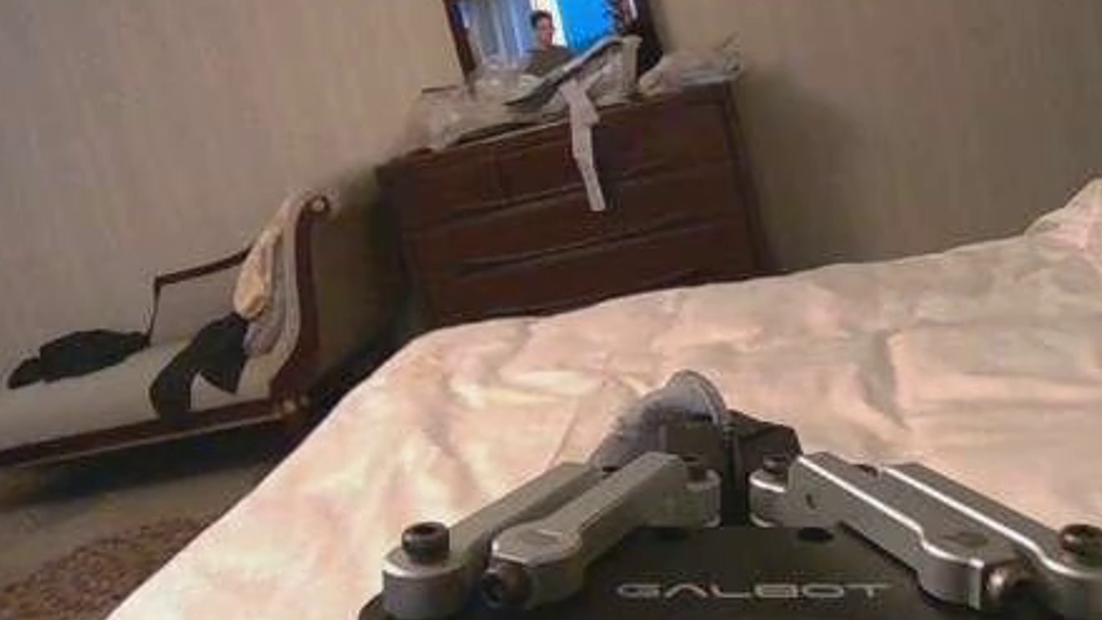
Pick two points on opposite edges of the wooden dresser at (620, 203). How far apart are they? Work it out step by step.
True size ≈ 114.6 cm
Opposite edges: (402, 250), (746, 177)
Size in the image = √((746 - 402)² + (250 - 177)²) = 352 px
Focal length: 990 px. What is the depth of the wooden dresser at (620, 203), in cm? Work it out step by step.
Distance from the camera = focal length · true size / size in the image = 990 · 114.6 / 352 = 322.3 cm
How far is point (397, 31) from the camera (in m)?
3.614
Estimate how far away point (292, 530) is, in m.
1.025
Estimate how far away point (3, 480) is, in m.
3.881
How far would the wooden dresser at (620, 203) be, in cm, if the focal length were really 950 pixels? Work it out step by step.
Distance from the camera = focal length · true size / size in the image = 950 · 114.6 / 352 = 309.3 cm
